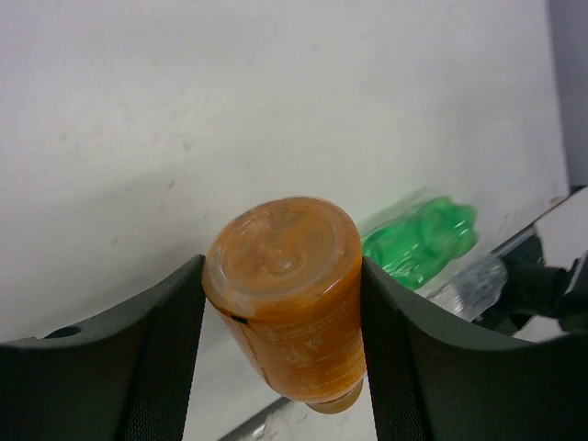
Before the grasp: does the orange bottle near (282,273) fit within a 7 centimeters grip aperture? Yes.
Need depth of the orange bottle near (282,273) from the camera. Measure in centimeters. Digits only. 12
